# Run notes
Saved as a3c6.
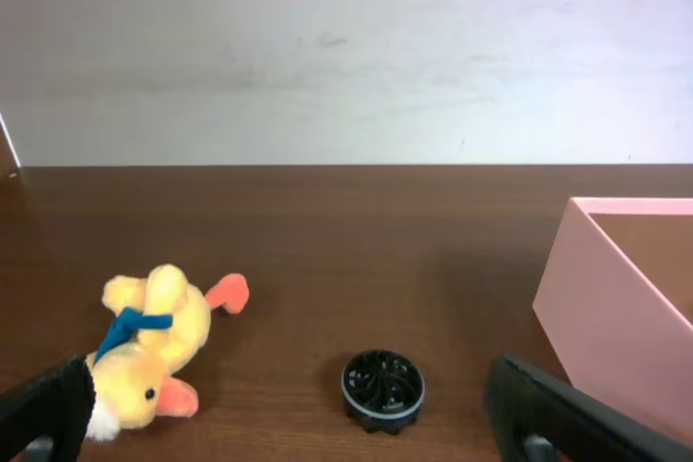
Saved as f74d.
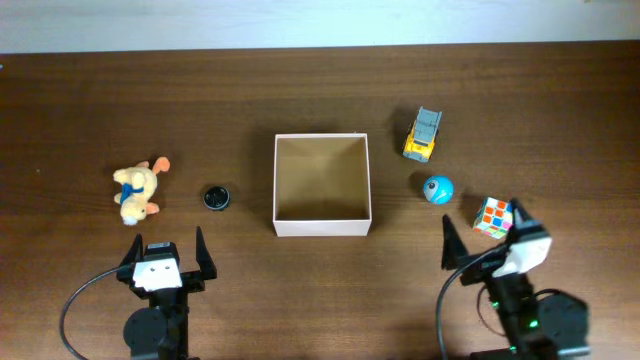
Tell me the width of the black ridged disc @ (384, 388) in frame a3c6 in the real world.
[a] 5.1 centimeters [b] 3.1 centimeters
a
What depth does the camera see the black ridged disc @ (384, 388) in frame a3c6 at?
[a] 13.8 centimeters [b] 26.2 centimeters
b
